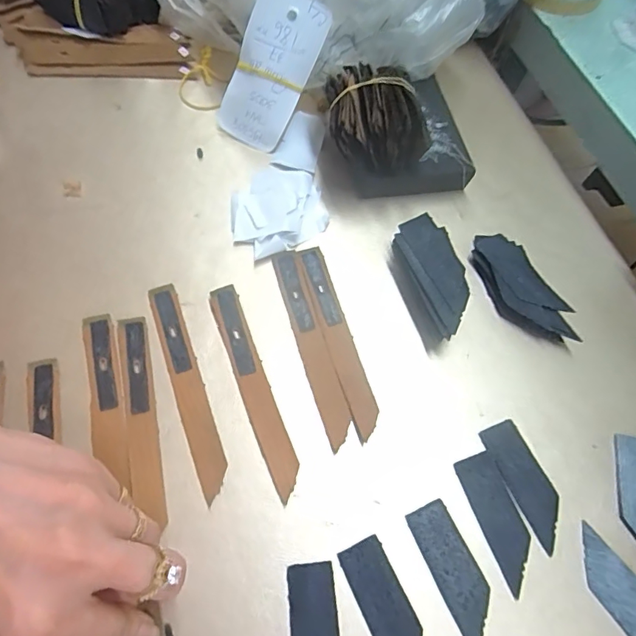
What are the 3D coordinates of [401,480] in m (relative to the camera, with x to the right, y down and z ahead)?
(0.045, 0.087, 0.268)

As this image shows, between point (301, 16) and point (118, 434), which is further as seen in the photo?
point (301, 16)

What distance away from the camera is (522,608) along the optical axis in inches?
9.74

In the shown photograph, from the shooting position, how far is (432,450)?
0.904ft

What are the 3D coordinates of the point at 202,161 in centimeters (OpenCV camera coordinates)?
(-8.4, -11.4, 34.7)

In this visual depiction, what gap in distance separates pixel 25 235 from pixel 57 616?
23.2 cm

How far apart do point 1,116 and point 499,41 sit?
0.412 m

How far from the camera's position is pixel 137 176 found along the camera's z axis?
334 millimetres

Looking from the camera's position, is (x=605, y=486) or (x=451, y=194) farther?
(x=451, y=194)

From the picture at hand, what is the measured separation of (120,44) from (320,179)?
20.1 centimetres

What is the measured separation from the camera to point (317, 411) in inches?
10.95

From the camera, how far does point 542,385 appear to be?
299 mm

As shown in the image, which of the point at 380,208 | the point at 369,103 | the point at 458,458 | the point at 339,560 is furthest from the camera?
the point at 380,208

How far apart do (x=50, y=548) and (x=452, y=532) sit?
188mm

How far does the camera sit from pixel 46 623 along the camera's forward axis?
6.32 inches

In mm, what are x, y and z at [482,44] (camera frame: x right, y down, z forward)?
(142, -237, 421)

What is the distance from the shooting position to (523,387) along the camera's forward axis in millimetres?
297

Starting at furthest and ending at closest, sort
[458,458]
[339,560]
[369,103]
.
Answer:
[369,103]
[458,458]
[339,560]

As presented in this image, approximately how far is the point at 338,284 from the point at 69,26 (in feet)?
1.001

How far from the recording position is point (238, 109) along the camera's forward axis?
349mm

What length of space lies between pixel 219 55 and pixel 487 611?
411 mm

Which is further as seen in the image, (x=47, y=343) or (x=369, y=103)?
(x=369, y=103)

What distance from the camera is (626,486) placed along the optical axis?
27.6 cm
